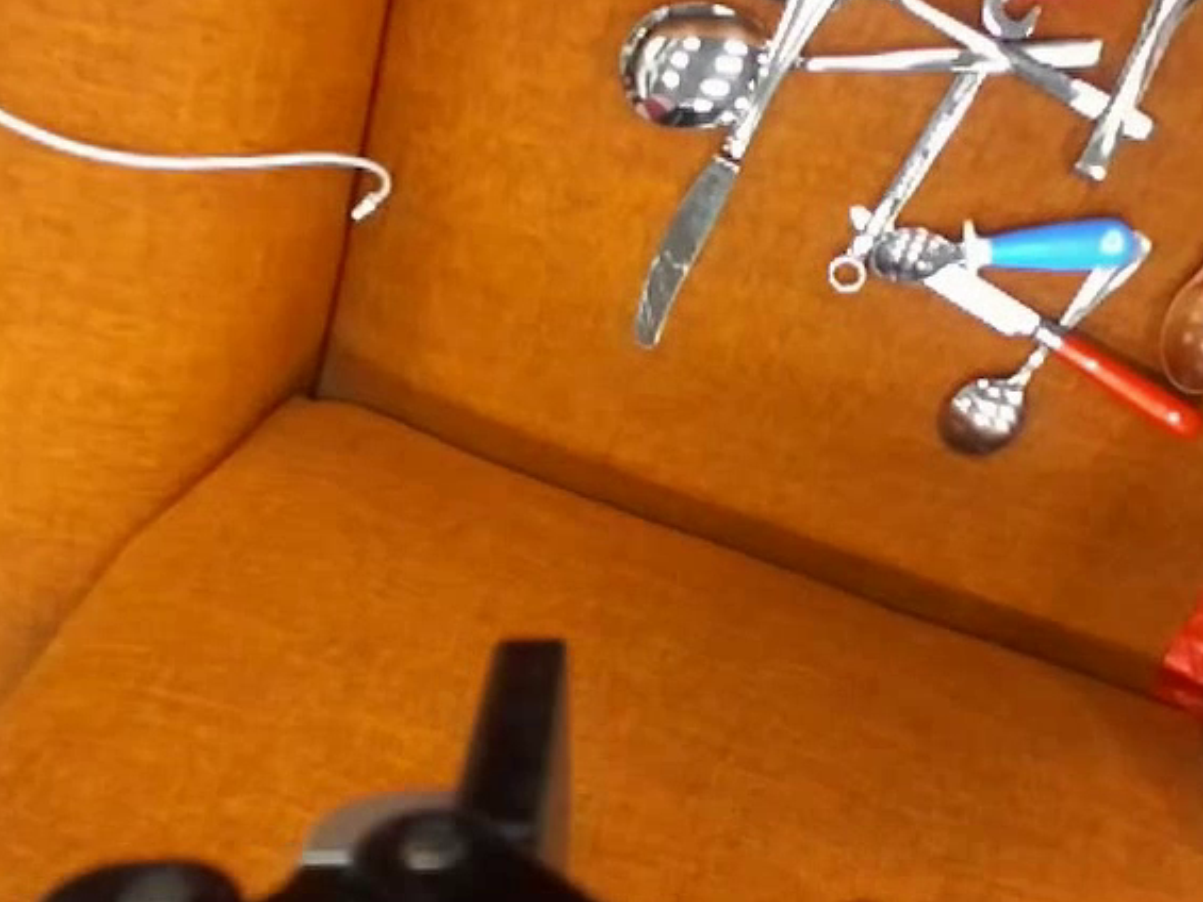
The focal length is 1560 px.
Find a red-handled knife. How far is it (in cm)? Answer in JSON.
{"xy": [961, 286], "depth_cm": 83.1}
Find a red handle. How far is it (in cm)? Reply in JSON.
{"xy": [1076, 349], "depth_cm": 83.2}
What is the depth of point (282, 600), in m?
0.770
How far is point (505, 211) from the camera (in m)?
0.859
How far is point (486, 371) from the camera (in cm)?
90.2
